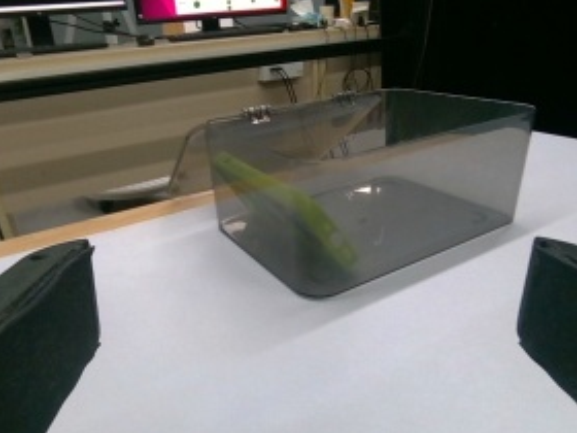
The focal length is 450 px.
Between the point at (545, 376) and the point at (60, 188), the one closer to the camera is the point at (545, 376).
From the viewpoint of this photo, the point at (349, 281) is 0.309m away.
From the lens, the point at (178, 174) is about 0.472m away.
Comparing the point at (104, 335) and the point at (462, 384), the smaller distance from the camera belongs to the point at (462, 384).
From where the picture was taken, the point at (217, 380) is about 0.236m away.
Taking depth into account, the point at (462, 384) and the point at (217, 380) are 0.126m apart.
